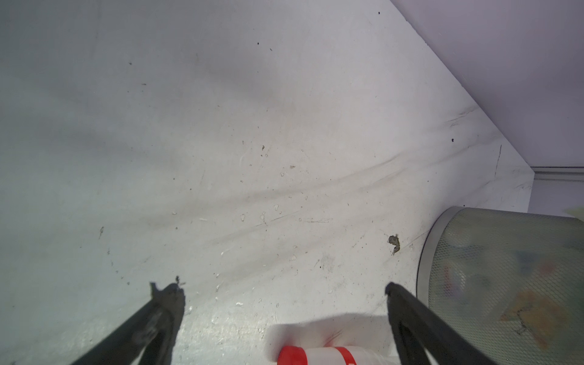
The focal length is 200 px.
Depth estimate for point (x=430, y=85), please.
0.306 m.
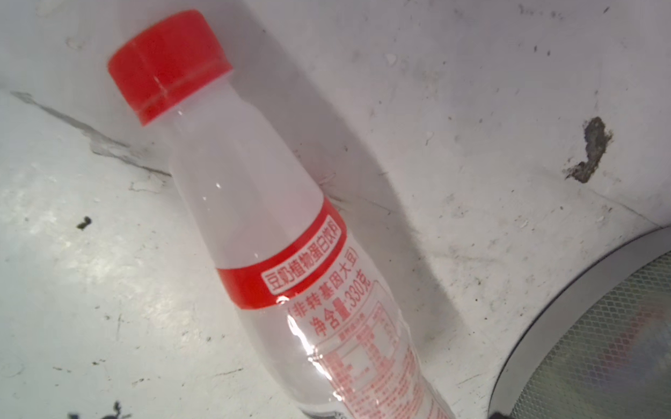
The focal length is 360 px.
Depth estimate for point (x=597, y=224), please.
0.213 m.
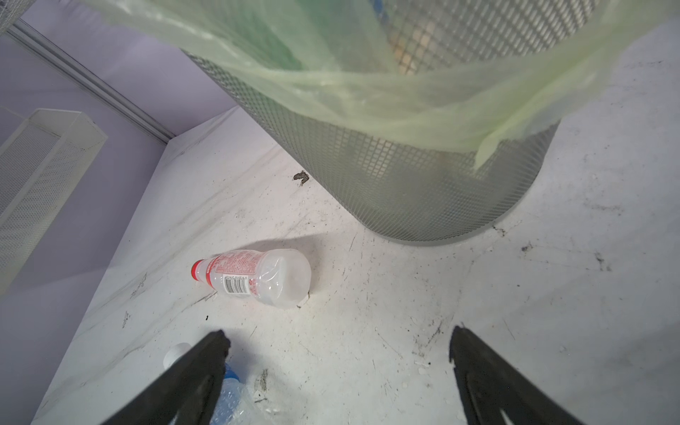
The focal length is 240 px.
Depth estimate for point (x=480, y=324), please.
0.191 m.
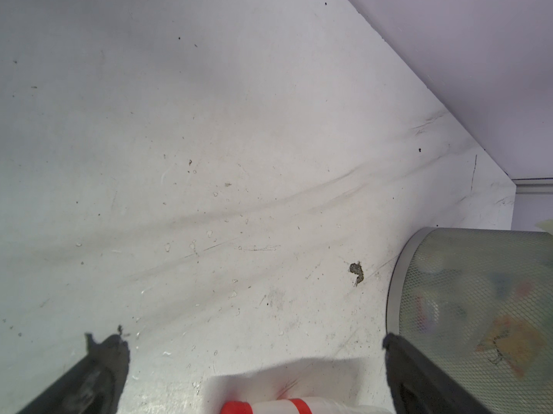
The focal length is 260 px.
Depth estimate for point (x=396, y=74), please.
0.349 m.
